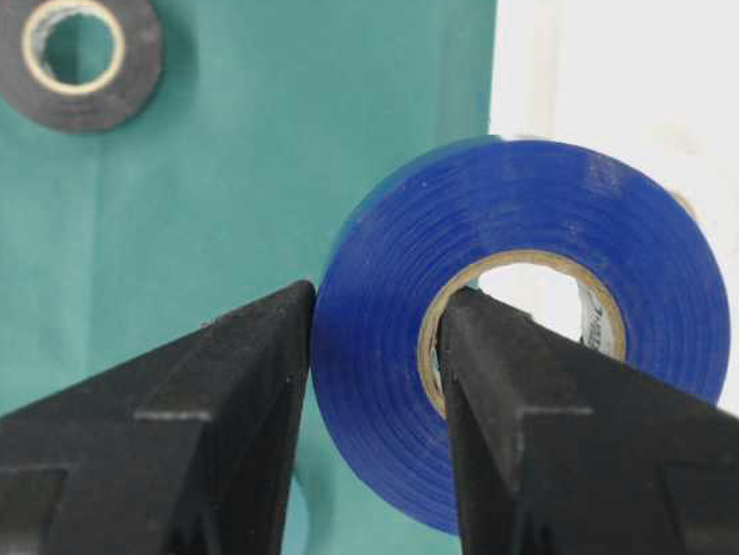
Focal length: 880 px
From the camera's viewpoint, the closer of point (214, 383) and the white case located at (653, 49) is point (214, 383).
Point (72, 403) has a depth from the camera of 9.3 centimeters.
Looking through the camera, the blue tape roll located at (545, 204) is about 13.7 centimeters away.
From the lens, point (131, 505) is about 7.9 centimeters away.
Comparing point (167, 243) and point (640, 508), the more distant object is point (167, 243).
Going straight from point (640, 508) to the blue tape roll located at (545, 204) covers 6.7 centimeters.
